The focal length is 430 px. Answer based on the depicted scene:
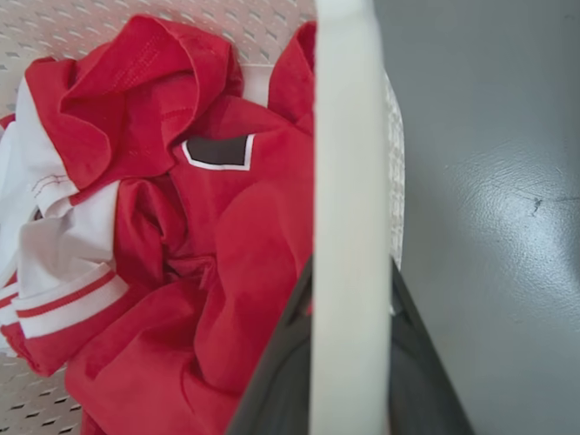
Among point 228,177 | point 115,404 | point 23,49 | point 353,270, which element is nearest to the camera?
point 353,270

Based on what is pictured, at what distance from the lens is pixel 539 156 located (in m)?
0.17

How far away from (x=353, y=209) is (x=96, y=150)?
180 millimetres

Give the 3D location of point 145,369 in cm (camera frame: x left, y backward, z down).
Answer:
(5.1, -15.6, 5.4)

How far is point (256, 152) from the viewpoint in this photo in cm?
18.2

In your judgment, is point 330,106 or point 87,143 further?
point 87,143

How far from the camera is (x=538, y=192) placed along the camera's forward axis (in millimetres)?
171

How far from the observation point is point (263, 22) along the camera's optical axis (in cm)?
17.7

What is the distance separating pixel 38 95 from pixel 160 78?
0.07m

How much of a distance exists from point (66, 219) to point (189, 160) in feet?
0.22

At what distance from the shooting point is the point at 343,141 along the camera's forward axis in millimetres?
58

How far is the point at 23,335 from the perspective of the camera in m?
0.18

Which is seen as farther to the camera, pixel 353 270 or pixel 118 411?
pixel 118 411

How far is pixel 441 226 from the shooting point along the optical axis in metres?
0.19

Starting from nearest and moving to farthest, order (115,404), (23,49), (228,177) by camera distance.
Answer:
(115,404)
(228,177)
(23,49)

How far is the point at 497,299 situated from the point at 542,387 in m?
0.04

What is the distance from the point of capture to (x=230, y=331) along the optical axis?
0.14 m

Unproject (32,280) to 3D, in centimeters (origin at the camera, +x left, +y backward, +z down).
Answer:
(9.9, -17.4, 2.5)

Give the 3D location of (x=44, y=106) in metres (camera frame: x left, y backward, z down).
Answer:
(0.120, -0.220, -0.054)

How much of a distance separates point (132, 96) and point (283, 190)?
101 millimetres

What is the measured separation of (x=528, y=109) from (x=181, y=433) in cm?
18.7

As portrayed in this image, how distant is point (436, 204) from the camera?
0.19 meters

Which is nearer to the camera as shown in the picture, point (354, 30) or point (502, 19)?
point (354, 30)
